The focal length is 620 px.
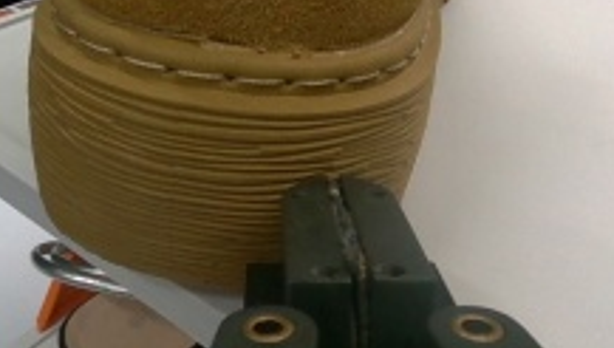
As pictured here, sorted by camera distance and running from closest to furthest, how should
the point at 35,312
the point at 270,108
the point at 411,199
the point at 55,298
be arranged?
1. the point at 270,108
2. the point at 411,199
3. the point at 55,298
4. the point at 35,312

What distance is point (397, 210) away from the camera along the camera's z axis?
0.298 feet

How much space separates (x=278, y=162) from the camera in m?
0.10

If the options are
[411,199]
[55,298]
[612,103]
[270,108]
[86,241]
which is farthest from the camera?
[55,298]

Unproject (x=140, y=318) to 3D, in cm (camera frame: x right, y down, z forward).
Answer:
(-7.0, 6.1, 25.3)

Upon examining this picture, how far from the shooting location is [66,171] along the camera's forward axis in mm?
102

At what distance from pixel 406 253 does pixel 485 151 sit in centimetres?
9.6

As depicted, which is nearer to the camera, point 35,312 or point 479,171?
point 479,171

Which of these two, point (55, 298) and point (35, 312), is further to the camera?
point (35, 312)

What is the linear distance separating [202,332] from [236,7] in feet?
0.18

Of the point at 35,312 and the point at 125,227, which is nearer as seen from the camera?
the point at 125,227

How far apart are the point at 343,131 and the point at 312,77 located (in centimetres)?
1.0

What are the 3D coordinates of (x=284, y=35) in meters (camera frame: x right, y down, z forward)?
(-0.003, -0.020, 0.089)

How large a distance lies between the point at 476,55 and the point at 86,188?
6.08 inches

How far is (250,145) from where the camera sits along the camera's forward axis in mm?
92

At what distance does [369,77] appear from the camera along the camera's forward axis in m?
0.10

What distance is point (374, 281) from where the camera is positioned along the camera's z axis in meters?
0.07

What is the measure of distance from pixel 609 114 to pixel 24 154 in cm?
16.6

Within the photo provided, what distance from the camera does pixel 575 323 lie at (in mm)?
122

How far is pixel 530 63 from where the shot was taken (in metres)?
0.21

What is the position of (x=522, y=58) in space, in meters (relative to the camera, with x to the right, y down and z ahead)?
(0.073, -0.040, 0.215)

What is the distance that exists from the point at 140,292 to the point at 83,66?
4.7 cm

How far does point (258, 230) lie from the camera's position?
0.330ft
